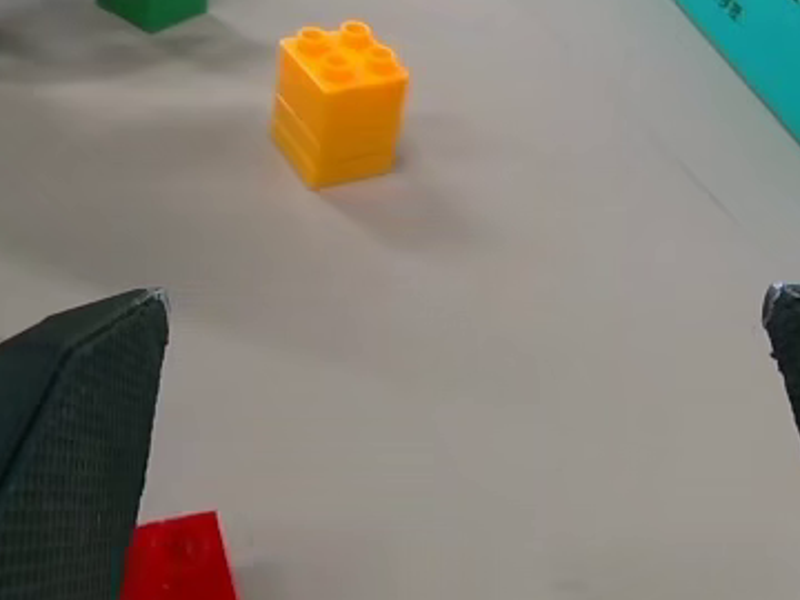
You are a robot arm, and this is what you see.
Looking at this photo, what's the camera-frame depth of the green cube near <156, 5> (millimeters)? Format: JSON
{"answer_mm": 323}

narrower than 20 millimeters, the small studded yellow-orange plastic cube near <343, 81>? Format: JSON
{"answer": false}

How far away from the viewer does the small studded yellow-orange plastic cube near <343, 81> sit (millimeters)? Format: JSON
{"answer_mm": 265}

